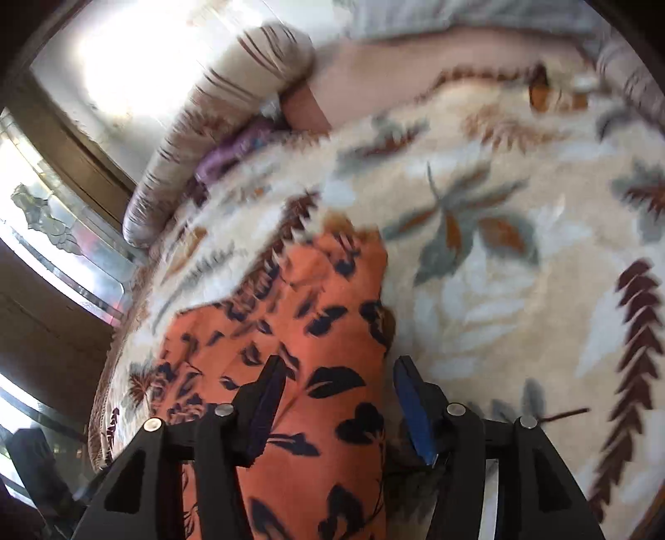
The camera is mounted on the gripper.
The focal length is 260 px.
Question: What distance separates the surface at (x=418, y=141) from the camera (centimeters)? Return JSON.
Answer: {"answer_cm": 30.1}

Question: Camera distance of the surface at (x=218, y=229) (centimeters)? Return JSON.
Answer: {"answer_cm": 43.5}

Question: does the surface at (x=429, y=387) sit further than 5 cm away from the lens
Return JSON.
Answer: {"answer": true}

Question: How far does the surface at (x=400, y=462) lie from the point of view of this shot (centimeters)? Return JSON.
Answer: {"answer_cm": 12.6}

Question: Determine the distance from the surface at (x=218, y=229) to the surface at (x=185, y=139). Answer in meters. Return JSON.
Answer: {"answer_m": 0.194}

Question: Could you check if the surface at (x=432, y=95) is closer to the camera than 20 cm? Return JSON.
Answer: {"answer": false}

